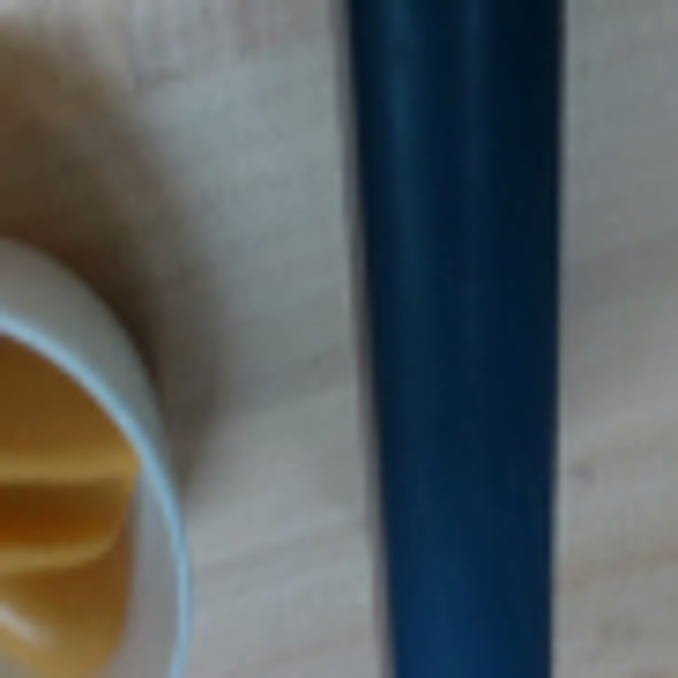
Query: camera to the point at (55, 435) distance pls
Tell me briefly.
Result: It's 0.212 meters away.
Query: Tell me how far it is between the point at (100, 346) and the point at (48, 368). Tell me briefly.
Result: About 0.020 meters apart.
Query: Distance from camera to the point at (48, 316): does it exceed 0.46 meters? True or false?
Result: false
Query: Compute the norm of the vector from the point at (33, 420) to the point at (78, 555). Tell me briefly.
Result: 0.028 meters or so.
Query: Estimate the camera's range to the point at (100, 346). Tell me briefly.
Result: Close to 0.202 meters.
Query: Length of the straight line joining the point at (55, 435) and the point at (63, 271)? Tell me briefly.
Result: Somewhere around 0.029 meters.
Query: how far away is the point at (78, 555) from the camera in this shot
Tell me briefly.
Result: It's about 0.221 meters away.
